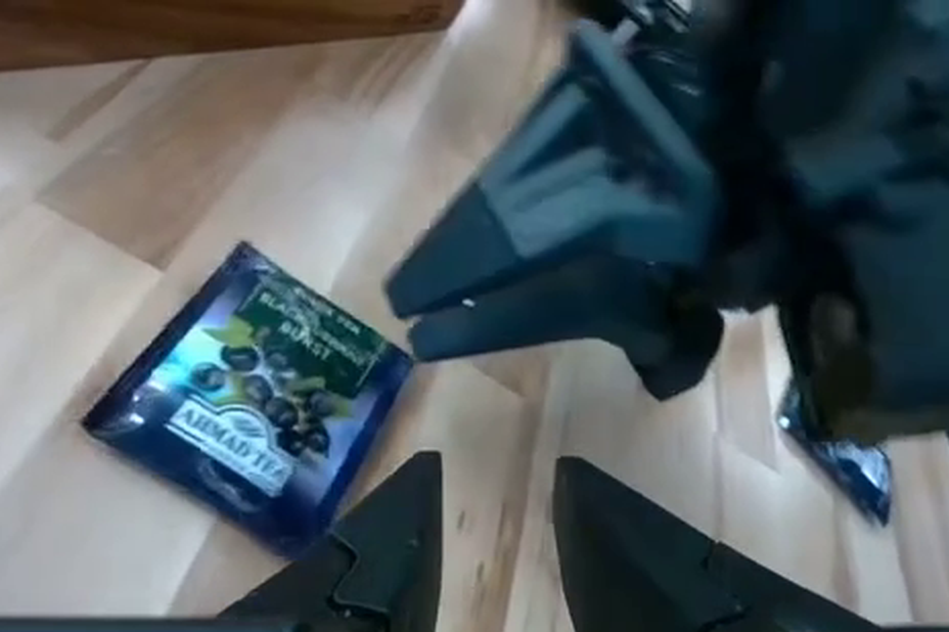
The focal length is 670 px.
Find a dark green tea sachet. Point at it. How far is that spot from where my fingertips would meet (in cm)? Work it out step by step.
Where the fingertips would meet: at (511, 489), depth ≈ 11.0 cm
Dark green tea sachet: at (244, 408), depth ≈ 17.7 cm
Forward = object depth - fingertip depth = 17.7 - 11.0 = 6.7 cm
Right of the fingertips ≈ -6.5 cm
Down from the fingertips ≈ -1.0 cm
Total distance = √(forward² + right² + down²) = √(6.7² + (-6.5)² + (-1.0)²) = 9.4 cm
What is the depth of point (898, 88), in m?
0.150
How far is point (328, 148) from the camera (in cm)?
25.1
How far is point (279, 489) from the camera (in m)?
0.173
